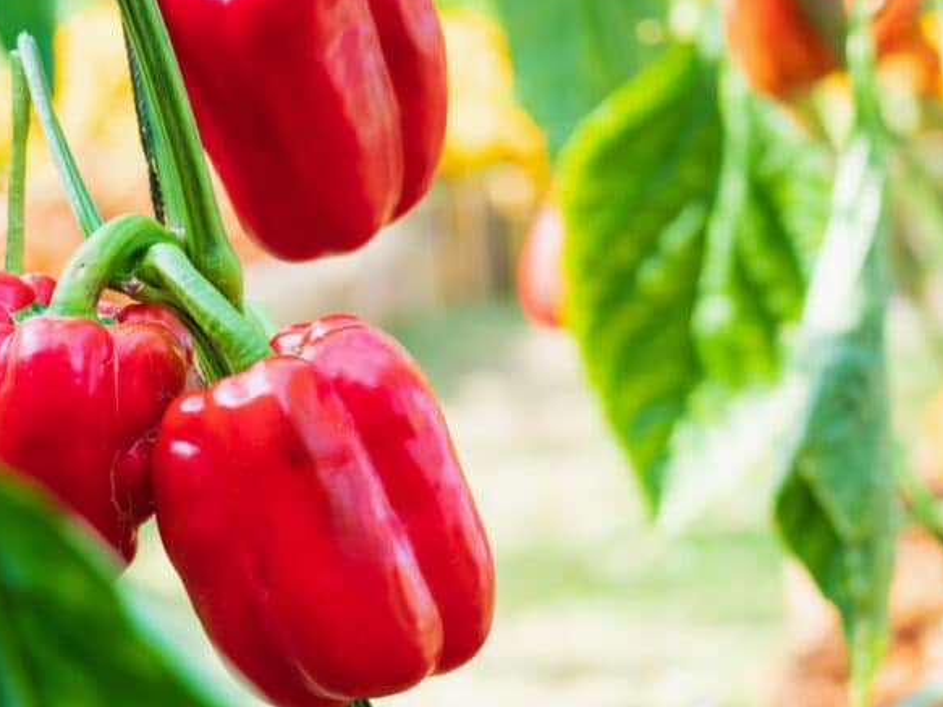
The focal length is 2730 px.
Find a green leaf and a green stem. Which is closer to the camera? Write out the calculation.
Green leaf: pixel (848, 421), depth ~ 84.7 cm
Green stem: pixel (16, 169), depth ~ 68.9 cm
Depths: 68.9 < 84.7
Answer: green stem
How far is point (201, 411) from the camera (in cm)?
64.5
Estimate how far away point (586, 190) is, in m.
0.954
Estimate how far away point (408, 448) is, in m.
0.678
